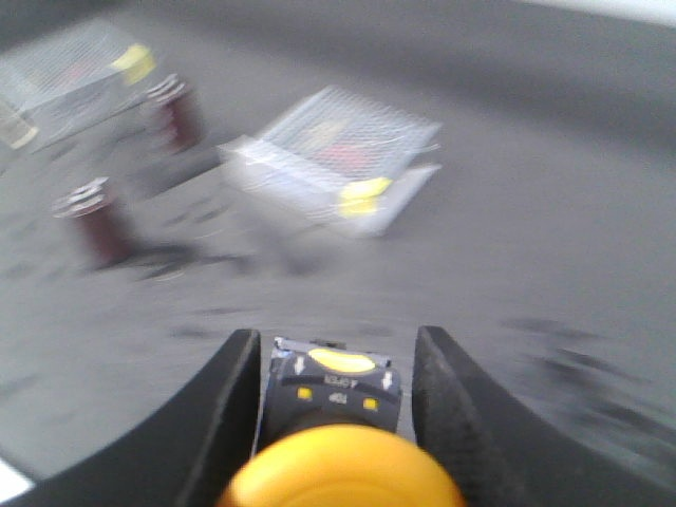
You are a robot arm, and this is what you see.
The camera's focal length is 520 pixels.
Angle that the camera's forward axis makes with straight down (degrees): 44
